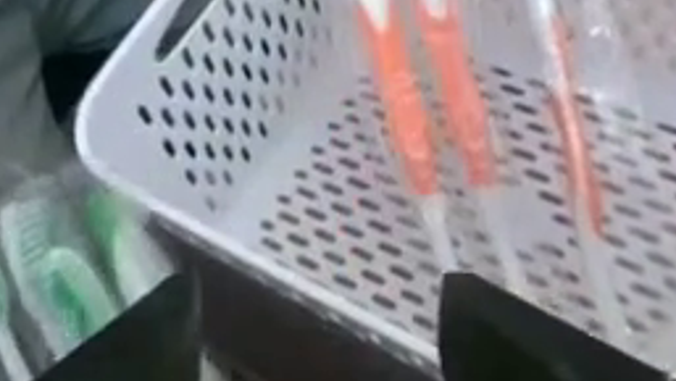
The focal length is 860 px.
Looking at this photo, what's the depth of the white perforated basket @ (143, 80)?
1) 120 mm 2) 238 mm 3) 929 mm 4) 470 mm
2
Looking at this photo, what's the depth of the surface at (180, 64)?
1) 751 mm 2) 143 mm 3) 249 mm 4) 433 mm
3
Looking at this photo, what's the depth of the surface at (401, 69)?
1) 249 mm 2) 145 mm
1
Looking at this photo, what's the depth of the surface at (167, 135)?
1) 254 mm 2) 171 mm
1
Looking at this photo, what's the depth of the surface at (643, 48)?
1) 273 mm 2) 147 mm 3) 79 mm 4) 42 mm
1
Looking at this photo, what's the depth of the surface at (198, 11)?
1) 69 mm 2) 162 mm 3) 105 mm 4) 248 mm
4
